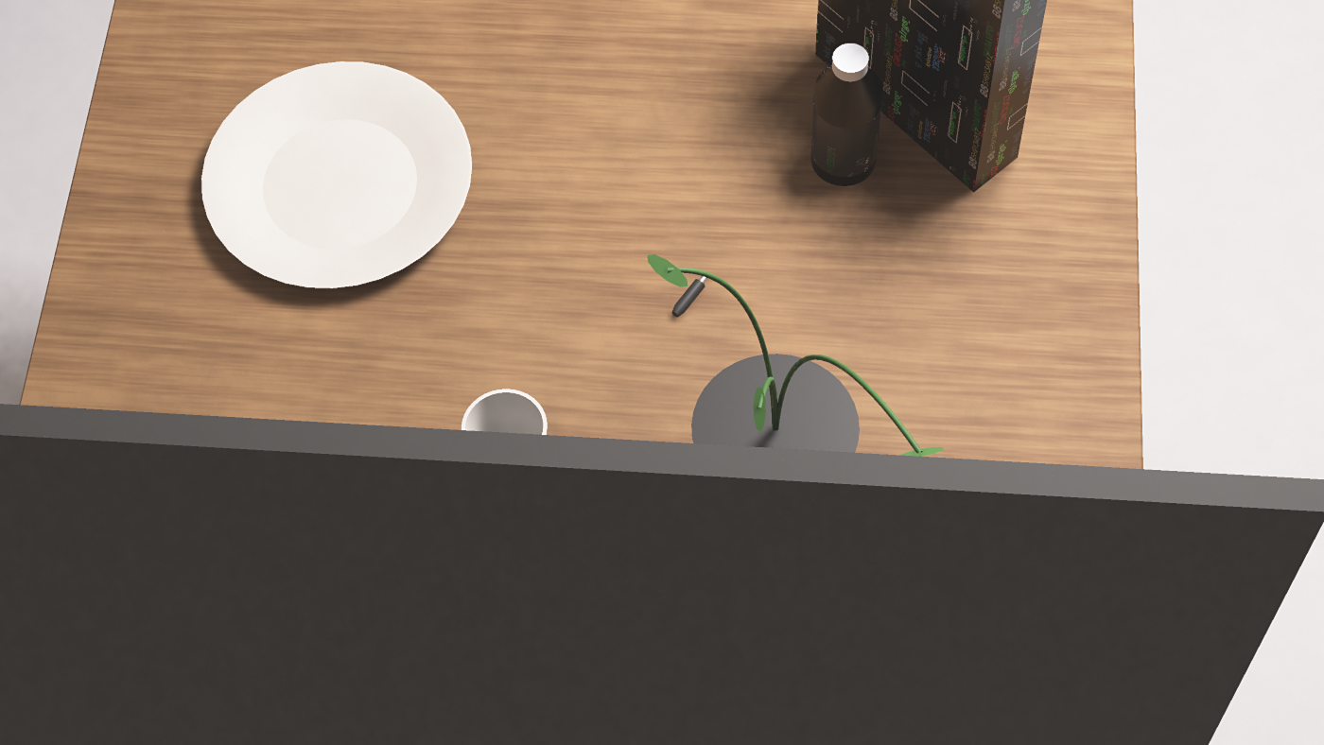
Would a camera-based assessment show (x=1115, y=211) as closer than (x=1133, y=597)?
No

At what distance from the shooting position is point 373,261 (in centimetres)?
204.7

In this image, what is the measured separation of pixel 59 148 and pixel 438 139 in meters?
0.96

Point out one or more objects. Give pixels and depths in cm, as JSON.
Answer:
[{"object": "plug", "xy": [688, 296], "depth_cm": 202.5}]

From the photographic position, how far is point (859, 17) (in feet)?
6.71

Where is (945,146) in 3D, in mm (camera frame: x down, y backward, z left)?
(-199, -2067, -249)

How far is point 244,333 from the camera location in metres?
2.03

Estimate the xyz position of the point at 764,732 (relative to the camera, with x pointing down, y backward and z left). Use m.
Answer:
(0.257, -1.679, -0.073)

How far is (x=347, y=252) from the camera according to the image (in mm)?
2061

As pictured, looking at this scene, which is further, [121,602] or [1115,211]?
[1115,211]

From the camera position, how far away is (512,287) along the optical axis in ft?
6.71

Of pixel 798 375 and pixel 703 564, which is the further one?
pixel 798 375

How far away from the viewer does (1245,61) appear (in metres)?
2.91

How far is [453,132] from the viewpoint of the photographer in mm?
2102

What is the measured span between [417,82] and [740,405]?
489 millimetres

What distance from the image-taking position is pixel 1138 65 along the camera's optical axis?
114.68 inches

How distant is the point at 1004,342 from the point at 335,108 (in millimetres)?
640

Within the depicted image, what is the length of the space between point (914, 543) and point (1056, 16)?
92.6 cm
